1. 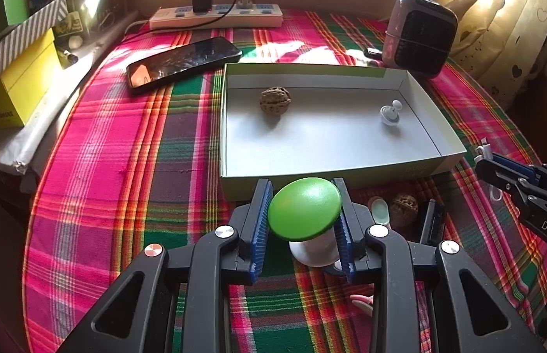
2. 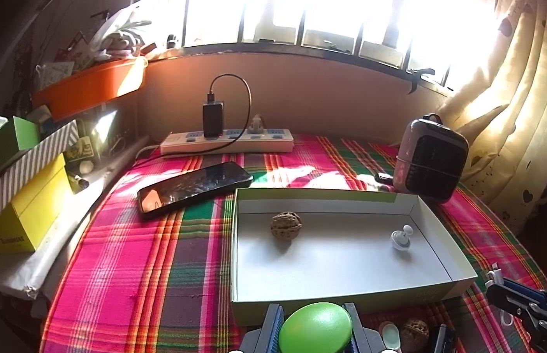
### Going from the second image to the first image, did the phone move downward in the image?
no

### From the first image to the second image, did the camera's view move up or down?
up

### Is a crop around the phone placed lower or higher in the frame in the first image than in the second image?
higher

